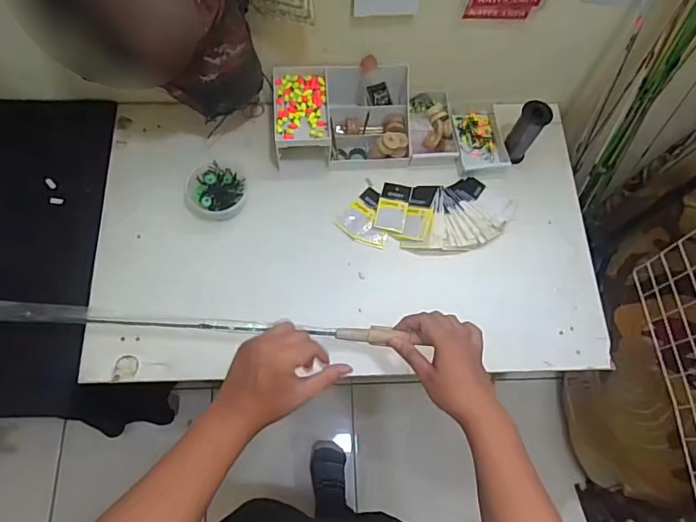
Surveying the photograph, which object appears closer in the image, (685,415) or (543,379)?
(685,415)

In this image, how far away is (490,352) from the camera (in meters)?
0.75

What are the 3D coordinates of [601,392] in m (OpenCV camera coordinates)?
(0.617, 0.322, 1.217)

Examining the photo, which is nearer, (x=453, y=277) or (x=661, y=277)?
(x=453, y=277)

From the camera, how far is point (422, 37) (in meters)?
0.76

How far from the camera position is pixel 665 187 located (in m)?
1.07

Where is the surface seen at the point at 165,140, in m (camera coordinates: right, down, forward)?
(-0.325, -0.215, 0.861)

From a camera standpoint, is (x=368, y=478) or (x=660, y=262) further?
(x=368, y=478)

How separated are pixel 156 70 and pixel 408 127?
0.42m

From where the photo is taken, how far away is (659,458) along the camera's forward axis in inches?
41.72

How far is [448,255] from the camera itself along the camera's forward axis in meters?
0.81

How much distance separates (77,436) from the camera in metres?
1.31

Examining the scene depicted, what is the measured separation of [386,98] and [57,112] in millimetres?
575

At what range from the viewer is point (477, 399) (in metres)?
0.53

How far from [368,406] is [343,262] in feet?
2.23

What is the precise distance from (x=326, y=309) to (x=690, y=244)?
69.3 cm

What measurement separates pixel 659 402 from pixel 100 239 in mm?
1147

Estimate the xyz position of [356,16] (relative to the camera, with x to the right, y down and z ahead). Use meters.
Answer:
(0.012, -0.366, 0.731)

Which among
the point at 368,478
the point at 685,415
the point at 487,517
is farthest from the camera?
the point at 368,478

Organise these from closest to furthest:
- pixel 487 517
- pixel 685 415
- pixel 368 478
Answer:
pixel 487 517, pixel 685 415, pixel 368 478

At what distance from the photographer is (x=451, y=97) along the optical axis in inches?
34.93

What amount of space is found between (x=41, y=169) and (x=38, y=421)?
2.668ft

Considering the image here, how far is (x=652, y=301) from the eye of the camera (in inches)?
40.87
